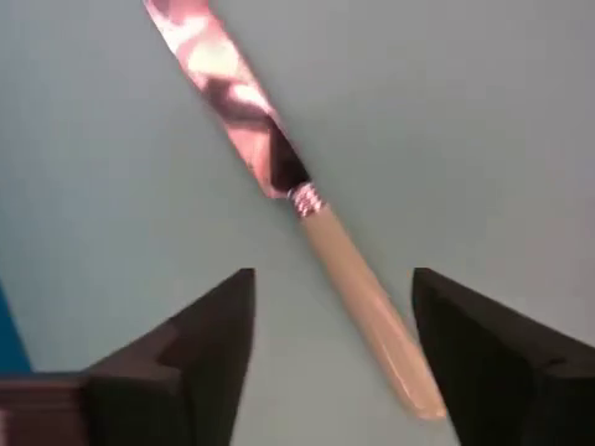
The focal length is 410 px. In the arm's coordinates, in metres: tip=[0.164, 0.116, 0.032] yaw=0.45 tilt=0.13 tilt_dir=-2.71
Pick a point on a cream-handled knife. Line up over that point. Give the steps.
Cream-handled knife: at (296, 205)
Where the gripper would land: (349, 227)
Gap right in the image ≈ -0.020 m
Gap up in the image ≈ 0.009 m
Image right, in the arm's axes = (cos(yaw), sin(yaw)) = (cos(0.45), sin(0.45)) = (0.900, 0.435)
Image up, in the arm's axes = (-sin(yaw), cos(yaw)) = (-0.435, 0.900)
Move = gap right · image right + gap up · image up = -0.020 · (0.900, 0.435) + 0.009 · (-0.435, 0.900) = (-0.022, -0.001) m
Goal = tip + move = (0.164, 0.116) + (-0.022, -0.001) = (0.142, 0.115) m
Length of the move = √((-0.022)² + (-0.001)²) = 0.022 m
Lined up already (within 0.02 m)? 0.022 ≥ 0.02, so no
